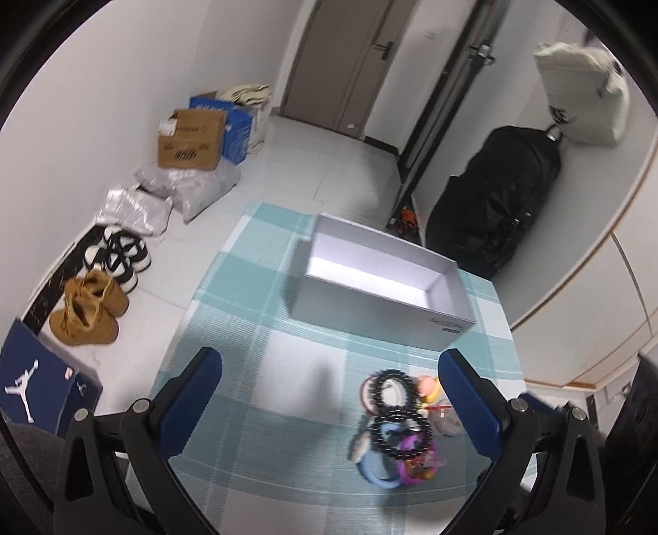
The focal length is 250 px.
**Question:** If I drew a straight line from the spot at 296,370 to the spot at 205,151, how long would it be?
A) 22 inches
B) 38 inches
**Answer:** B) 38 inches

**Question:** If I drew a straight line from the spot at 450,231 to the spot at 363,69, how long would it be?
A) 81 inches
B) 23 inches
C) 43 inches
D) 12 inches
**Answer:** A) 81 inches

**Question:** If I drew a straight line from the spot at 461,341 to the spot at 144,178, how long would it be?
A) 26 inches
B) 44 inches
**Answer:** B) 44 inches

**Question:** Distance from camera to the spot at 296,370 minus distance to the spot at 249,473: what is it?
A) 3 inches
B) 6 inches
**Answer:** A) 3 inches

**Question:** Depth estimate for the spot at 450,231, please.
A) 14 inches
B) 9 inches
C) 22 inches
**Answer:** C) 22 inches

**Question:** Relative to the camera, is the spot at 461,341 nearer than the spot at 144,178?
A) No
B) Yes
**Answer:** B) Yes

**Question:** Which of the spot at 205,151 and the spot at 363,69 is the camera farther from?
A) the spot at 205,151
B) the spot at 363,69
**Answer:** B) the spot at 363,69

